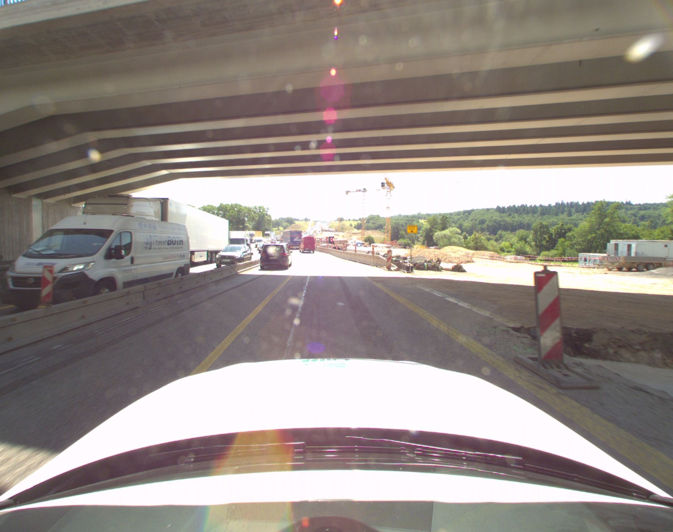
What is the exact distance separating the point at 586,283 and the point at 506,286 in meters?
6.90

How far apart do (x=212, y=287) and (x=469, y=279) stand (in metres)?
11.6

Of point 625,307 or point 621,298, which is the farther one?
point 621,298

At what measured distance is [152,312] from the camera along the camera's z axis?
683 cm

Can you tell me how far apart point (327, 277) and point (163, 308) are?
8.22 metres

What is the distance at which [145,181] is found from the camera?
19.1m

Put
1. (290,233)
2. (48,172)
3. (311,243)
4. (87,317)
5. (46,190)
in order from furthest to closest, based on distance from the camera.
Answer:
(290,233)
(311,243)
(46,190)
(48,172)
(87,317)

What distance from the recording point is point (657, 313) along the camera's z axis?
8.09 metres

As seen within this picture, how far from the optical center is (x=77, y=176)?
1542 cm

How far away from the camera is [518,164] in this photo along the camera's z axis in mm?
15138

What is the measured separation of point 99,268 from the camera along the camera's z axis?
7.11 m

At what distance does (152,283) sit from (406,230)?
1247cm

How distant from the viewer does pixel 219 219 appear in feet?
83.4

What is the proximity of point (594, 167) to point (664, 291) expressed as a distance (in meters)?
6.08

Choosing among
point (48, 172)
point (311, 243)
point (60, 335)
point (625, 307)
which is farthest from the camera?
point (311, 243)

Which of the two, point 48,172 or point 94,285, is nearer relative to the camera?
point 94,285

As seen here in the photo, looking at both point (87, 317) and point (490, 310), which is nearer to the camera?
point (87, 317)

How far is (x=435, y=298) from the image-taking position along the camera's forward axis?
8845mm

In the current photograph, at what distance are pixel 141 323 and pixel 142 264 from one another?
3.81 meters

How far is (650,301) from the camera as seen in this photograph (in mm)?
10392

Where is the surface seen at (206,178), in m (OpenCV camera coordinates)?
(-8.17, -5.42, 18.02)

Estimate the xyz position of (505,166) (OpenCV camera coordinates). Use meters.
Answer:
(8.31, -4.88, 15.02)

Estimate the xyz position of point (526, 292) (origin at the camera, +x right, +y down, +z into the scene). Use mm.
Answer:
(6609, 869, 10995)
